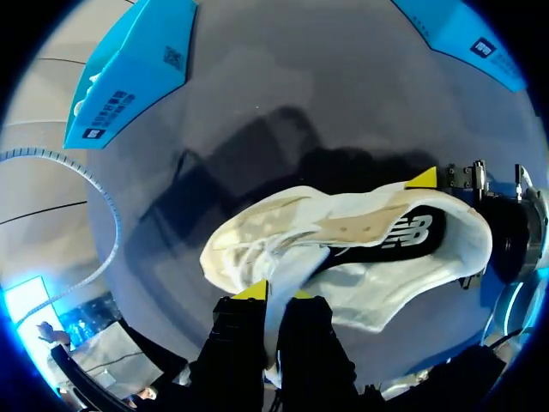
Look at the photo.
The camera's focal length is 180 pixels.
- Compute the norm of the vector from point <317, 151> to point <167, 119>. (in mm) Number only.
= 245
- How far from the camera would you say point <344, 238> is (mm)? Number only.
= 96
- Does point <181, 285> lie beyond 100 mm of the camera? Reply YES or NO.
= YES
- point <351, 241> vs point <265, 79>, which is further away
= point <265, 79>
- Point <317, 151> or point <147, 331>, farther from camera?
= point <147, 331>
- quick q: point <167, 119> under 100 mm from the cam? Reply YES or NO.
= NO
